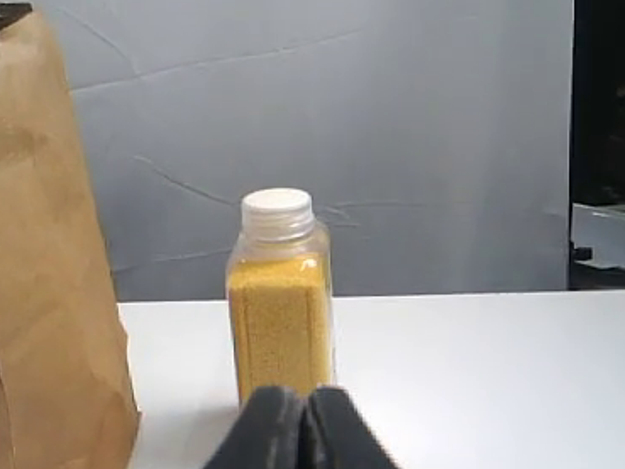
What distance separates the surface at <476, 349> from the camera?
A) 2006 mm
B) 618 mm
C) 1114 mm
B
depth from camera for the surface at <410, 51>
A) 6596 mm
B) 1724 mm
C) 881 mm
D) 3372 mm
C
Is the surface at <27, 300> nearer the camera than the surface at <603, 386>, or is it the reverse?
A) the surface at <603, 386>
B) the surface at <27, 300>
B
